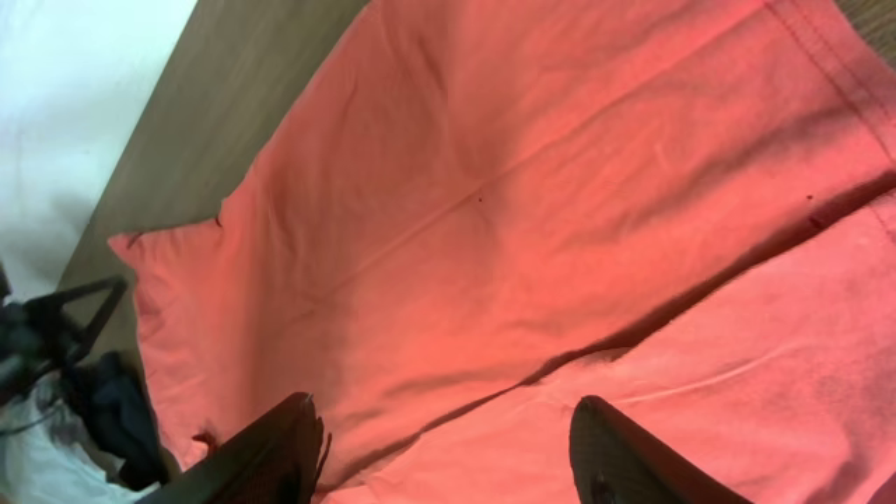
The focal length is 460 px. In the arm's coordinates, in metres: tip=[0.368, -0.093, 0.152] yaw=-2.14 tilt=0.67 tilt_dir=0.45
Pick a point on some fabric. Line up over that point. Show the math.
Fabric: pixel (542, 160)
Where the gripper would land: (626, 295)
Offset right in the picture ~ -0.045 m
Offset up in the picture ~ 0.069 m
Picture right, in the arm's axes = (cos(yaw), sin(yaw)) = (cos(-2.14), sin(-2.14)) = (-0.539, -0.842)
Picture up, in the arm's axes = (-sin(yaw), cos(yaw)) = (0.842, -0.539)
Move = offset right * picture right + offset up * picture up = -0.045 * (-0.539, -0.842) + 0.069 * (0.842, -0.539) = (0.082, 0.001) m
Goal = tip + move = (0.368, -0.093) + (0.082, 0.001) = (0.450, -0.092) m
Length of the move = sqrt(0.082**2 + 0.001**2) = 0.082 m
Already lined up (within 0.02 m)? 0.082 >= 0.02, so no
